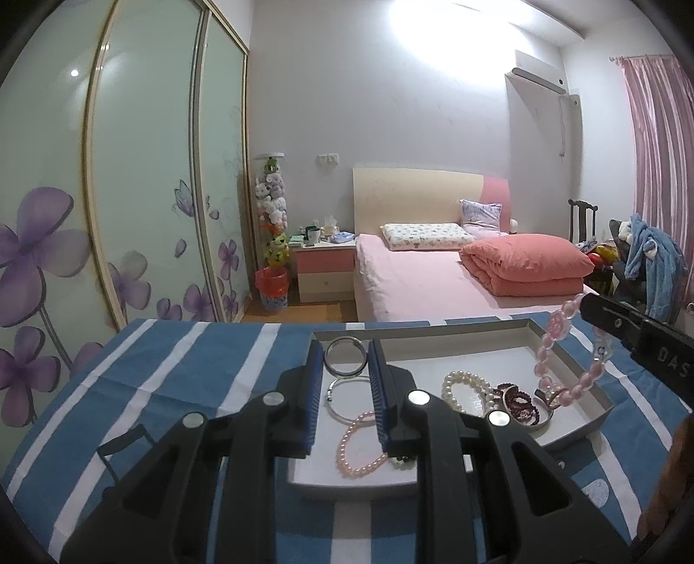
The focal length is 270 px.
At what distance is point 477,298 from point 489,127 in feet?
6.105

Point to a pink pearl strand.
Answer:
(360, 447)

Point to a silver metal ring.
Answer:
[346, 357]

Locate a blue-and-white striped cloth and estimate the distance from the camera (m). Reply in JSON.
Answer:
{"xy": [182, 369], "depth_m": 0.297}

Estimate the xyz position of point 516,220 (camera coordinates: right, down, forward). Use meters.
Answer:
(1.710, -0.627, 2.232)

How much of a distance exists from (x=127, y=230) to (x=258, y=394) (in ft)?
3.014

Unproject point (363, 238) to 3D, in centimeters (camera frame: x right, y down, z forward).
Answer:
(13.8, -34.8, 207.7)

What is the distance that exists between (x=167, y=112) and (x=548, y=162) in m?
3.256

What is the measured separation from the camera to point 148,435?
0.188m

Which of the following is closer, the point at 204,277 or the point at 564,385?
the point at 564,385

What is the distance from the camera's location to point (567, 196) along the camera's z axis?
83.88 inches

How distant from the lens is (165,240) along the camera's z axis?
1.014m

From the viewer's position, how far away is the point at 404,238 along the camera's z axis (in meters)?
1.797

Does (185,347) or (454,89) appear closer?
(185,347)

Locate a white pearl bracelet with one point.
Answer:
[462, 386]

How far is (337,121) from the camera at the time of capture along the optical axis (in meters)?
1.922

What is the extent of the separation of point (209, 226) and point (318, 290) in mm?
972

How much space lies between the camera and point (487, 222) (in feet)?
6.677

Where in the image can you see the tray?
[577, 373]

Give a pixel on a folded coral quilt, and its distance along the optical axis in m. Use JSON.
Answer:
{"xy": [525, 265], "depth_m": 1.057}

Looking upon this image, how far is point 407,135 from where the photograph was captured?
1.974 m

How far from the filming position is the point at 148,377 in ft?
0.890

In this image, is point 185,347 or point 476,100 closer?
point 185,347
